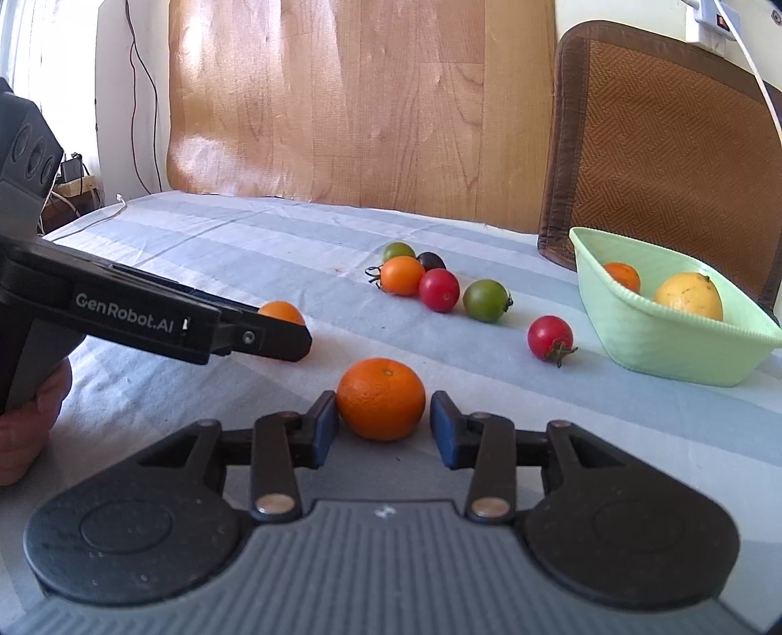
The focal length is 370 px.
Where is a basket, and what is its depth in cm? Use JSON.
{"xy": [650, 338], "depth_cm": 17.3}
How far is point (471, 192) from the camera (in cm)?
46.6
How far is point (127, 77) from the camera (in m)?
0.57
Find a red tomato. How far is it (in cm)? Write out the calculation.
Position in the image: (438, 292)
Edge pixels: (421, 277), (456, 302)
Span in the image = sqrt((456 - 421)^2 + (302 - 277)^2) = 43 px
Real span: about 2.9 cm
Distance = focal length * real span / span in the image = 370 * 2.9 / 43 = 25.0 cm
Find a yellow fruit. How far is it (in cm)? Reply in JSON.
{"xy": [688, 292], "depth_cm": 18.9}
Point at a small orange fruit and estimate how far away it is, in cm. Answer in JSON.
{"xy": [381, 397], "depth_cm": 12.9}
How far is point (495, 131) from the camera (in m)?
0.41
